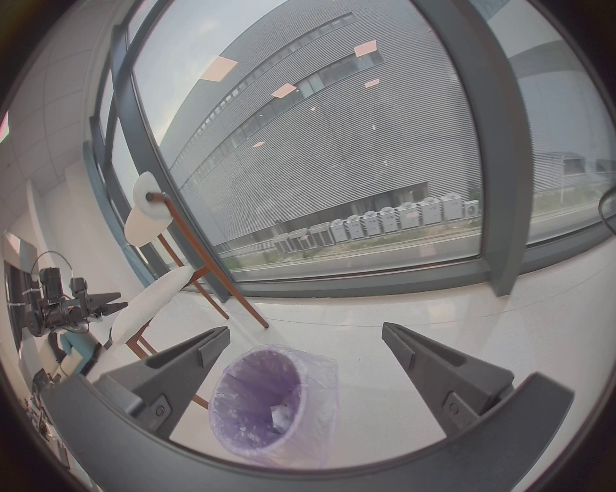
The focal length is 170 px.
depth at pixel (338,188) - 21.2in
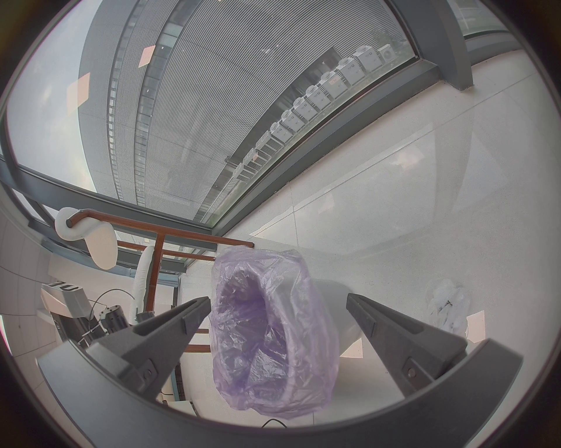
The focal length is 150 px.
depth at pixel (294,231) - 19.4in
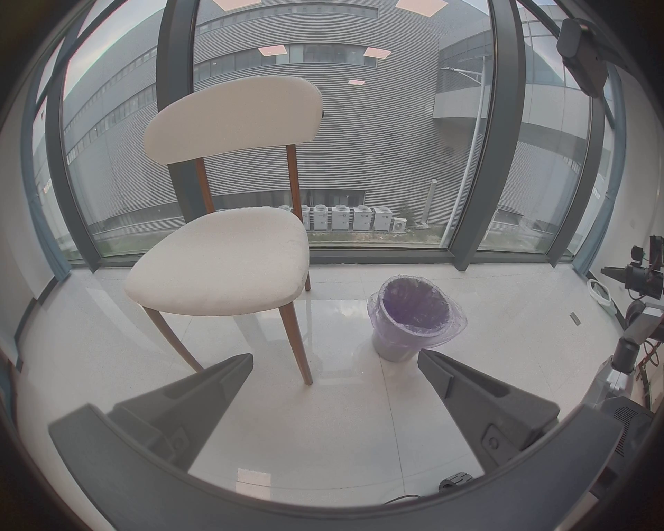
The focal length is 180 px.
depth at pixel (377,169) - 29.6in
